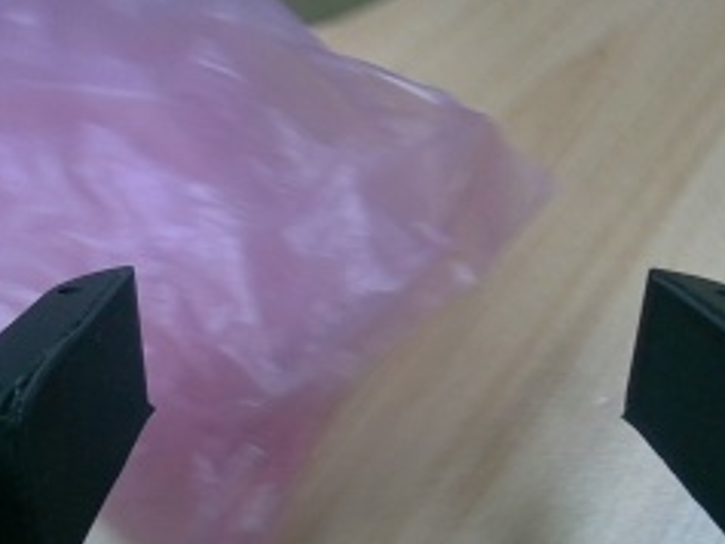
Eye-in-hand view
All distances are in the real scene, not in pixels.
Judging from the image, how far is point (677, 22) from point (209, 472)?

177 millimetres

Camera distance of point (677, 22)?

Close to 195 millimetres.

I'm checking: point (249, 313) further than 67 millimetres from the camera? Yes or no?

Yes

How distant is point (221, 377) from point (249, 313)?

I'd say 16 millimetres.

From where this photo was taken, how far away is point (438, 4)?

Somewhere near 202 millimetres.

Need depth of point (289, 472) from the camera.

129 millimetres from the camera.

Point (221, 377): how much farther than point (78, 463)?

Close to 66 millimetres.

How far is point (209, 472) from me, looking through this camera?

About 129 millimetres from the camera.

